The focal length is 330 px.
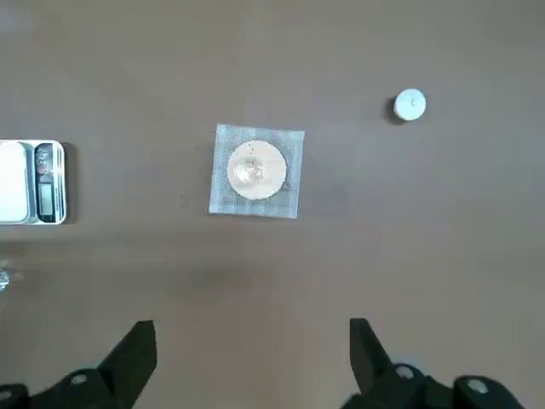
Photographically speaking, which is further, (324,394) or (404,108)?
(324,394)

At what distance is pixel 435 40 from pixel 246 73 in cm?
34.0

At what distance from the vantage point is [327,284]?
607mm

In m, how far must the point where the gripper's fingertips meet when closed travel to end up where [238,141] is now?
0.347

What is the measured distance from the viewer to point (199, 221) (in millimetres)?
600

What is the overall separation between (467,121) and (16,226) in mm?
841

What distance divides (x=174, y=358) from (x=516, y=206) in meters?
0.692

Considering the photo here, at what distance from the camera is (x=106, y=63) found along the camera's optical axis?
582mm

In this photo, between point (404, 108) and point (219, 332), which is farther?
point (219, 332)

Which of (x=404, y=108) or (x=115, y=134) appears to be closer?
(x=404, y=108)

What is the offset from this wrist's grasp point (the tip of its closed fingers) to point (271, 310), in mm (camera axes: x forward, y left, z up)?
(455, -4, -139)

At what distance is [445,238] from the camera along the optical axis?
60.1 centimetres

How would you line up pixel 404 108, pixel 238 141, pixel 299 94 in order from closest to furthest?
1. pixel 238 141
2. pixel 404 108
3. pixel 299 94

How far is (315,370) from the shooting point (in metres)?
0.618

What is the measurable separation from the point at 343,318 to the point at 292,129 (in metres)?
0.360

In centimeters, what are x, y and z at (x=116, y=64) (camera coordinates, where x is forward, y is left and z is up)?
(58.3, 28.0, 25.2)

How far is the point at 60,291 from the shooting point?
609mm

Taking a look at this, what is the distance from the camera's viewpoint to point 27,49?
0.581 m

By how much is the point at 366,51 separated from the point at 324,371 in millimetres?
591

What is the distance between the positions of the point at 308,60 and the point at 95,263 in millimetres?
534

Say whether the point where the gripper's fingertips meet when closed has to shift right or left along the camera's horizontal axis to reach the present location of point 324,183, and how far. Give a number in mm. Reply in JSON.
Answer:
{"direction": "right", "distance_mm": 99}

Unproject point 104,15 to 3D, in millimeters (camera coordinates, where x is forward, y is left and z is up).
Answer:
(577, 299, 336)

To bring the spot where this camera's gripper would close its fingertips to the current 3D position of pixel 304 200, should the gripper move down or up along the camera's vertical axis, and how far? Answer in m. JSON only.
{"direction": "up", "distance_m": 0.064}

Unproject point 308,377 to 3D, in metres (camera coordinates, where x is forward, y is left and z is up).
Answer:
(0.619, -0.066, -0.323)

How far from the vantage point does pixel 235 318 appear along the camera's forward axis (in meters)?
0.612

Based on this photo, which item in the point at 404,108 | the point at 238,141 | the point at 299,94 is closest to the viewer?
the point at 238,141

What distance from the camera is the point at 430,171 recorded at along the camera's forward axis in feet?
1.946
